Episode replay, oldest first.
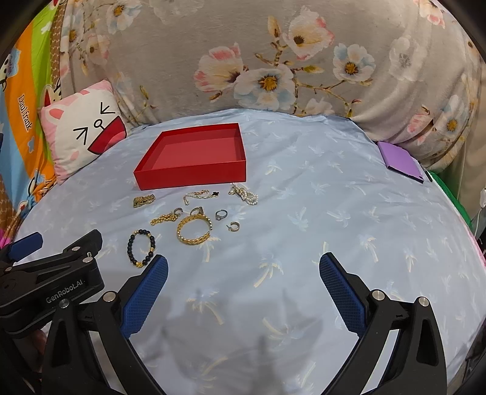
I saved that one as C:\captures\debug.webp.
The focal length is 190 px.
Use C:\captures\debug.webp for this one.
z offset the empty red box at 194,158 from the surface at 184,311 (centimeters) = 27.6
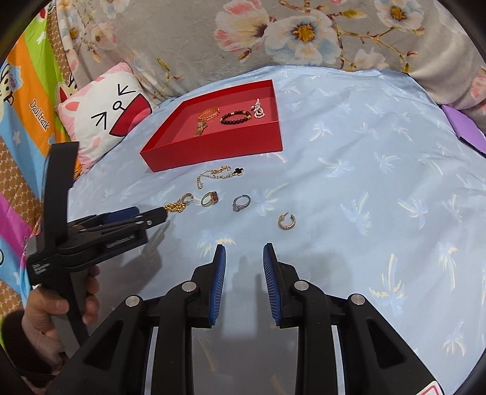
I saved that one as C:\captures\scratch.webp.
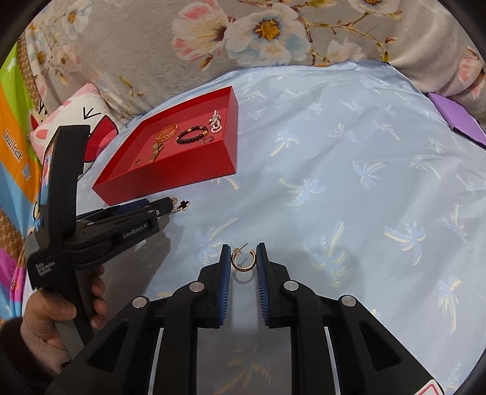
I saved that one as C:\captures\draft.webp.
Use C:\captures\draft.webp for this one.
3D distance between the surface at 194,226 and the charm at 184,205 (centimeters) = 3.7
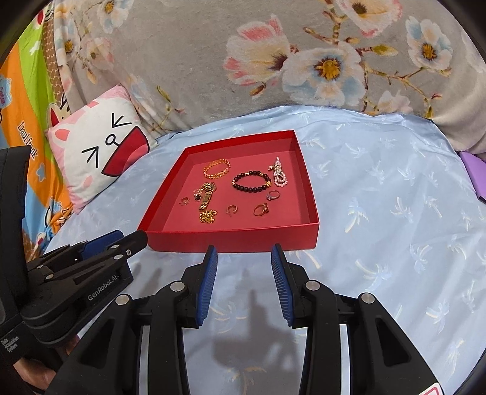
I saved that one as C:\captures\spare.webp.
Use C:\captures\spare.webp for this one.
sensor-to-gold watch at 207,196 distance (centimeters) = 33.2
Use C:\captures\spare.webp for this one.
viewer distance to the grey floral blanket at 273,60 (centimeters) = 36.0
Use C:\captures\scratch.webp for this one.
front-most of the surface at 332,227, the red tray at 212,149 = surface at 332,227
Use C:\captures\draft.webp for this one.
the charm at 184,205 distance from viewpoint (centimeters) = 21.5
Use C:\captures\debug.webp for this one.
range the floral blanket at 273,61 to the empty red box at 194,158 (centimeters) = 42.0
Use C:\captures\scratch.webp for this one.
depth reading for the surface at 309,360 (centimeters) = 4.0
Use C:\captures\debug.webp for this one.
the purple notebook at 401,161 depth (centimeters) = 48.1
